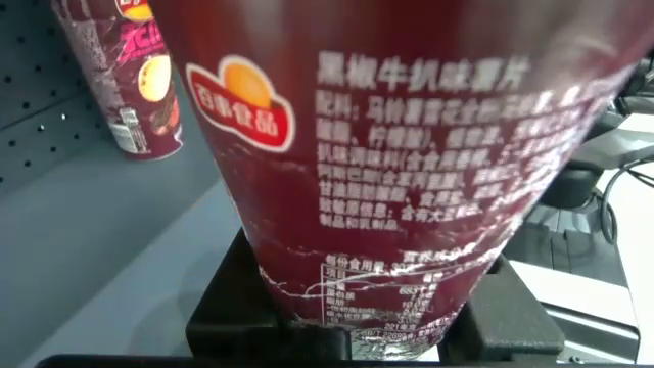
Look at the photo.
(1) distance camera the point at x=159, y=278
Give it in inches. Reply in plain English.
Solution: Maybe 9.9 inches.
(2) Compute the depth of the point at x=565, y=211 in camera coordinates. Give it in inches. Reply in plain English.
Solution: Its depth is about 18.6 inches.
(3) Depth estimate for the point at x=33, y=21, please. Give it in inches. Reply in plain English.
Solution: Estimated at 11.0 inches.
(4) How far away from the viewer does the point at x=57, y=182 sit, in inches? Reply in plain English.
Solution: 12.4 inches.
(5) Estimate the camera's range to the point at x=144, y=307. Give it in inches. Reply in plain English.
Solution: The depth is 9.3 inches.
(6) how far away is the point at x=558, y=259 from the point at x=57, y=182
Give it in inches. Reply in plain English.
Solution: About 22.6 inches apart.
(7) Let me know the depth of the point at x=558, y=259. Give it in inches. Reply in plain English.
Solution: Somewhere near 16.8 inches.
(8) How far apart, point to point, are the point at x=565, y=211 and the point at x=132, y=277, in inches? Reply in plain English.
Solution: They're about 21.1 inches apart.
